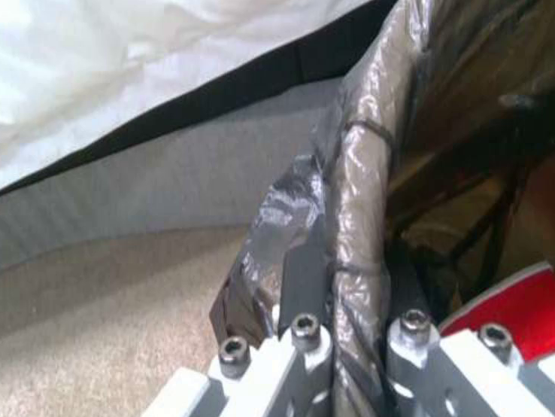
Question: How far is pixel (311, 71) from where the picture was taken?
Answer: approx. 48.1 centimetres

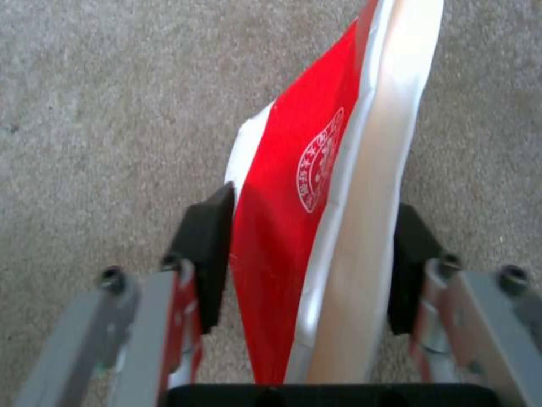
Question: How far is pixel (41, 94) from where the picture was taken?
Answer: approx. 18.0 centimetres

